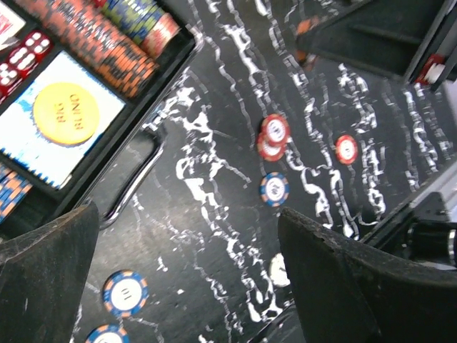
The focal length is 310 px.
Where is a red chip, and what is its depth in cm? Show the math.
Position in the image: (275, 125)
Opposite edges: (275, 113), (275, 146)
Span in pixels = 146 − 113 = 33 px
Physical span ≈ 4.0 cm
Distance from the camera = focal length × physical span ÷ span in pixels = 310 × 4.0 ÷ 33 = 37.6 cm
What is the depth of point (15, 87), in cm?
23.5
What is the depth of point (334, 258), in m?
0.089
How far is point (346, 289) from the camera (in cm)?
8.2
